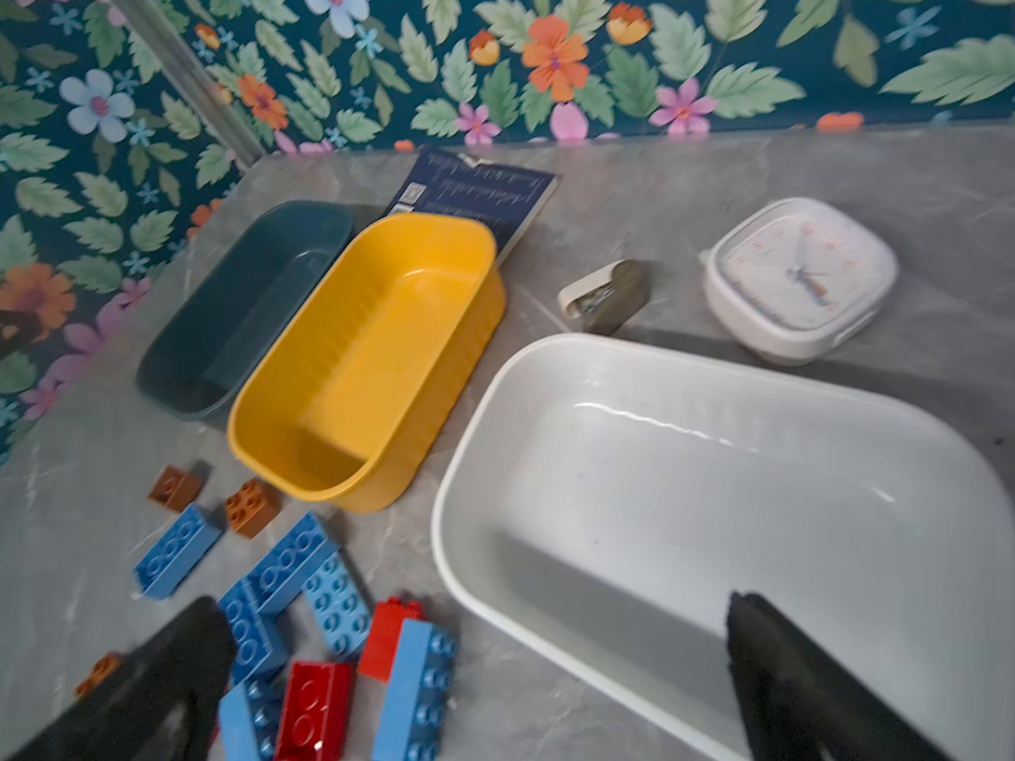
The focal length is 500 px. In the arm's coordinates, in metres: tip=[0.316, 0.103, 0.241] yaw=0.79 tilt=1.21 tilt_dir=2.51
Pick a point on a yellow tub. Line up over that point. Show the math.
Yellow tub: pixel (353, 389)
Going straight down, the gripper lands at: (638, 740)
Gap right in the image ≈ -0.198 m
Gap up in the image ≈ 0.246 m
Image right, in the arm's axes = (cos(yaw), sin(yaw)) = (cos(0.79), sin(0.79)) = (0.704, 0.710)
Image up, in the arm's axes = (-sin(yaw), cos(yaw)) = (-0.710, 0.704)
Move = gap right · image right + gap up · image up = -0.198 · (0.704, 0.710) + 0.246 · (-0.710, 0.704) = (-0.314, 0.033) m
Goal = tip + move = (0.316, 0.103) + (-0.314, 0.033) = (0.002, 0.136) m
Length of the move = √((-0.314)² + 0.033²) = 0.316 m
Lined up before the move (within 0.02 m)? 0.316 ≥ 0.02, so no
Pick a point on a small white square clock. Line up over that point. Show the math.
Small white square clock: pixel (799, 269)
Going straight down, the gripper lands at: (638, 740)
Gap right in the image ≈ 0.154 m
Gap up in the image ≈ 0.221 m
Image right, in the arm's axes = (cos(yaw), sin(yaw)) = (cos(0.79), sin(0.79)) = (0.704, 0.710)
Image up, in the arm's axes = (-sin(yaw), cos(yaw)) = (-0.710, 0.704)
Move = gap right · image right + gap up · image up = 0.154 · (0.704, 0.710) + 0.221 · (-0.710, 0.704) = (-0.048, 0.265) m
Goal = tip + move = (0.316, 0.103) + (-0.048, 0.265) = (0.268, 0.368) m
Length of the move = √((-0.048)² + 0.265²) = 0.269 m
Lined up before the move (within 0.02 m)? 0.269 ≥ 0.02, so no
